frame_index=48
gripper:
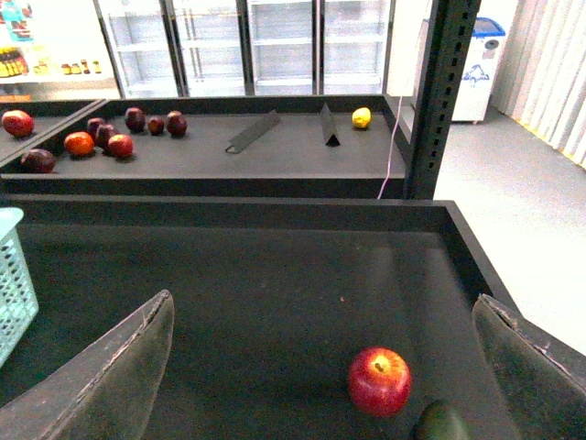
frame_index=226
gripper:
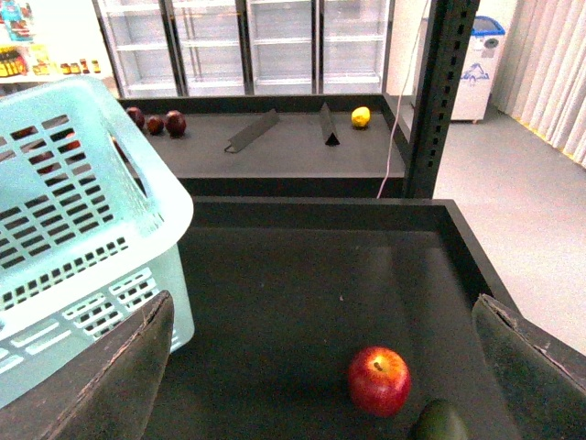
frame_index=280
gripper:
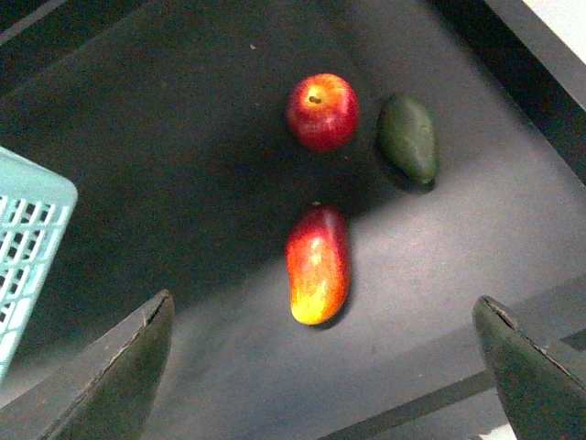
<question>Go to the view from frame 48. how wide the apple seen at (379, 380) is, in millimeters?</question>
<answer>roughly 78 mm</answer>
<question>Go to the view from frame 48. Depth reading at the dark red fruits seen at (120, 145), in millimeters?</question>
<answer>roughly 1166 mm</answer>
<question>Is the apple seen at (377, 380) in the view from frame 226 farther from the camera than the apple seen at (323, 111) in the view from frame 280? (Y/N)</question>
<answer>Y</answer>
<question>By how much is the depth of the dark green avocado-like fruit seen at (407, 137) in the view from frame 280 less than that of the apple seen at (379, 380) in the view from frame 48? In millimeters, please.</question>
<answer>80 mm</answer>
